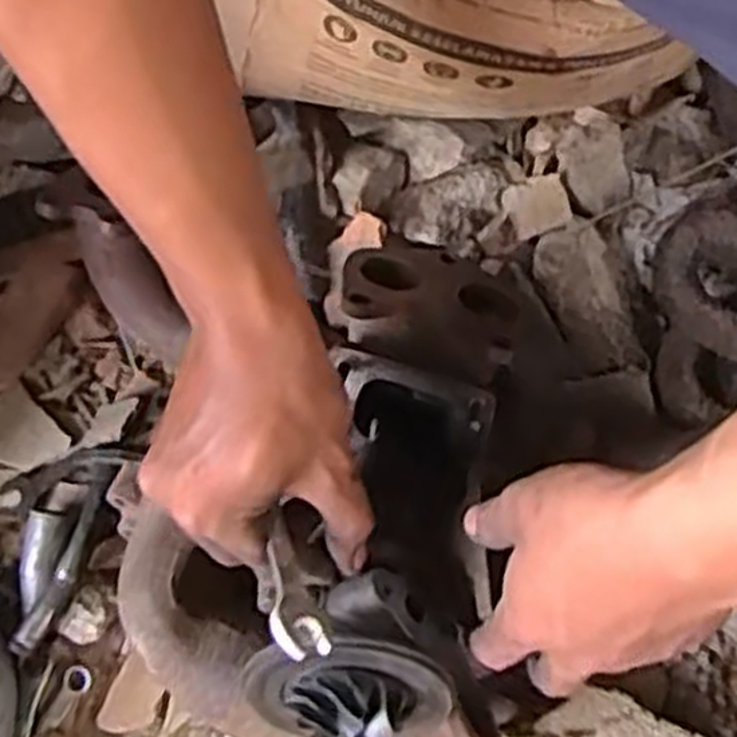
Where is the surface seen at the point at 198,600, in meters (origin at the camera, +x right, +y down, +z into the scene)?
(-0.085, 0.115, 0.519)

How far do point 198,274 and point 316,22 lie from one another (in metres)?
0.21

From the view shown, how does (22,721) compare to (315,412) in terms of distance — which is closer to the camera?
(315,412)

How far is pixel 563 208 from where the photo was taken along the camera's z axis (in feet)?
2.11

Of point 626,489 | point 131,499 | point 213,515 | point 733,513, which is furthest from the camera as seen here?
point 131,499

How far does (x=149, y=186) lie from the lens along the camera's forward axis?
364mm

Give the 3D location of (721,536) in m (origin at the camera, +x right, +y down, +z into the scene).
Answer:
(0.112, 0.053, 0.335)

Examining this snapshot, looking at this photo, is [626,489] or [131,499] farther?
[131,499]

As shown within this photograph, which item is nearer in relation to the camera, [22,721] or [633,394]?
[22,721]

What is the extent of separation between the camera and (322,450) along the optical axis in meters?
0.43

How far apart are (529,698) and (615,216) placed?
292 millimetres

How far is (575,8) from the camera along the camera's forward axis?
1.597 ft

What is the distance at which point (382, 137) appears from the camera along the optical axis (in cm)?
66.2

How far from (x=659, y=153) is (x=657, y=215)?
0.04m

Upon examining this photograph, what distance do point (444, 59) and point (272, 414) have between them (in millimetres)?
228

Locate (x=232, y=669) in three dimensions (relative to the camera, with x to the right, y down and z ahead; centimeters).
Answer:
(-6.8, 14.9, 52.3)

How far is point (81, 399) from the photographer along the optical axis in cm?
63.5

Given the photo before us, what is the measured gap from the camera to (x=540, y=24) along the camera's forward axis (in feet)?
1.61

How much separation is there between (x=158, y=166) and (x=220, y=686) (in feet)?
0.92

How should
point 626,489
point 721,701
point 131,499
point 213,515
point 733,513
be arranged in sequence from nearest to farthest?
point 733,513 < point 626,489 < point 213,515 < point 131,499 < point 721,701

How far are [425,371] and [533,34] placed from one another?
0.593 ft

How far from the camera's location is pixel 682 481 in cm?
34.3

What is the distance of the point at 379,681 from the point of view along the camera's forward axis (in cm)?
46.3
